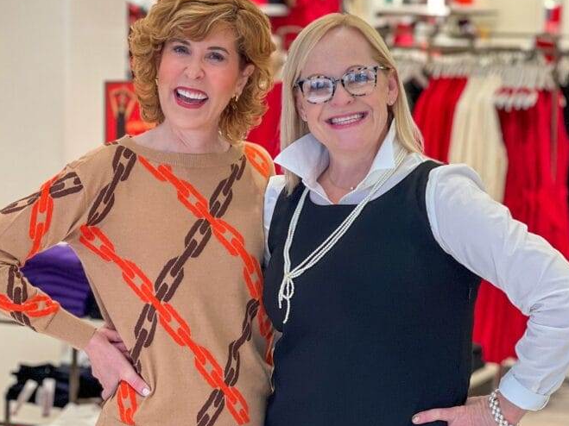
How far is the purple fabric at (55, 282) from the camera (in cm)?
463.7
